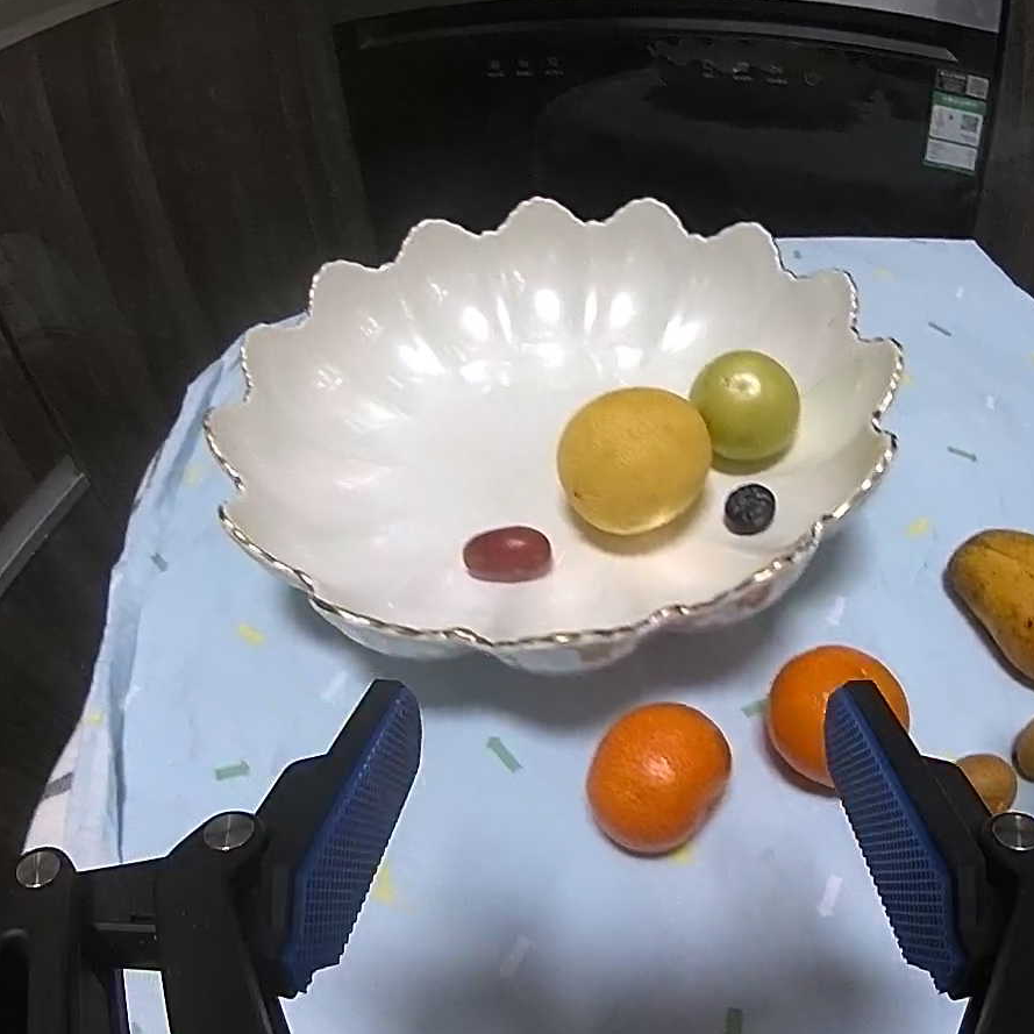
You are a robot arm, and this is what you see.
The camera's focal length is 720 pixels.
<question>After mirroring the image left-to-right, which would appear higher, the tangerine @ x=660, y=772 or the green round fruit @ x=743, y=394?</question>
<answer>the green round fruit</answer>
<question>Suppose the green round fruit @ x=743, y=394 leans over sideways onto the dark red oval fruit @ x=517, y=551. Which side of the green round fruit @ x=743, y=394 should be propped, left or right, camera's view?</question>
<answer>left</answer>
